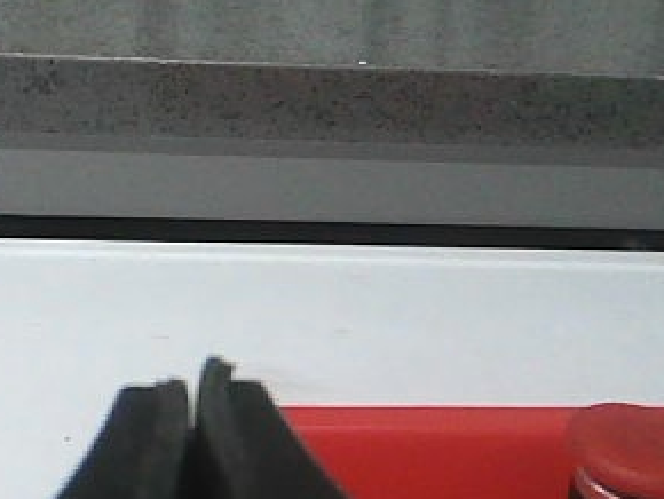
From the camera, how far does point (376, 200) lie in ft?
1.927

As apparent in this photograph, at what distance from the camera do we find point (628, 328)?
539 mm

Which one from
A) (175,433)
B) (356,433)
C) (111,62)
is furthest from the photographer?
(111,62)

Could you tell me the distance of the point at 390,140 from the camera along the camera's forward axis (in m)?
0.563

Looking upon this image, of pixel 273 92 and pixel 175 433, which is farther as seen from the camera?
pixel 273 92

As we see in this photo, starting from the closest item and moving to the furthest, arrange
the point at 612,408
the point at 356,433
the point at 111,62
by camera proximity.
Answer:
the point at 612,408, the point at 356,433, the point at 111,62

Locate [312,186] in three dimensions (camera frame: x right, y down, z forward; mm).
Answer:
(-10, -32, 577)

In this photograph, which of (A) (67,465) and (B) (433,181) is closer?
(A) (67,465)

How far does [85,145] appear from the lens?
0.541 meters

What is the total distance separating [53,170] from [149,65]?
2.96 inches

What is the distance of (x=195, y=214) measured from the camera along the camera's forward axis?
57.4cm

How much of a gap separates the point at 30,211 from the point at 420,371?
0.697 ft

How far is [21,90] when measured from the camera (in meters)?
0.518

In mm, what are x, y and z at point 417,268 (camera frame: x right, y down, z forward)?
(42, 9, 572)

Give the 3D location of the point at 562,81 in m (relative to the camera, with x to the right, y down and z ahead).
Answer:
(0.110, -0.082, 0.559)

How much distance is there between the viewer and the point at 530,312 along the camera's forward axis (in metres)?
0.544

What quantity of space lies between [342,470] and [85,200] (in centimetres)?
23.0

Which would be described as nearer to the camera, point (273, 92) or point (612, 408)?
point (612, 408)

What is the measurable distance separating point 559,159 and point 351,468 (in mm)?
253

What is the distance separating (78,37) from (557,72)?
0.234 meters

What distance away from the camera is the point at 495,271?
22.72 inches

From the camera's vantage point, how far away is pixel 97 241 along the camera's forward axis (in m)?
0.559

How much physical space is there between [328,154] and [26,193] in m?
0.154
